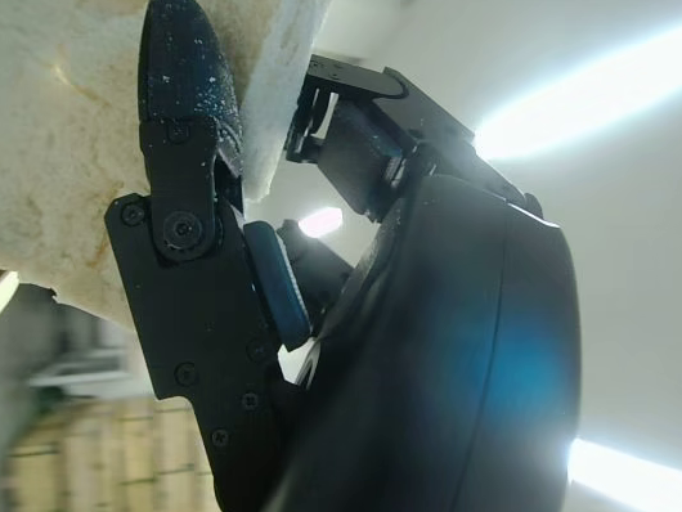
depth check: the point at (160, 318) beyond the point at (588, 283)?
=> No.
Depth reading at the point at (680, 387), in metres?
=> 1.49 m.
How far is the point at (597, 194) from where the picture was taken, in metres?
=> 1.70 m.
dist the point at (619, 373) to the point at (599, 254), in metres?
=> 0.51 m.
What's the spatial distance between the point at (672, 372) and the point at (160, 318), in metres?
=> 1.95 m.
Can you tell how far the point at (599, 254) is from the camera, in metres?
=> 1.73 m.
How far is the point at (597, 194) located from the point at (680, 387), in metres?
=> 0.79 m.
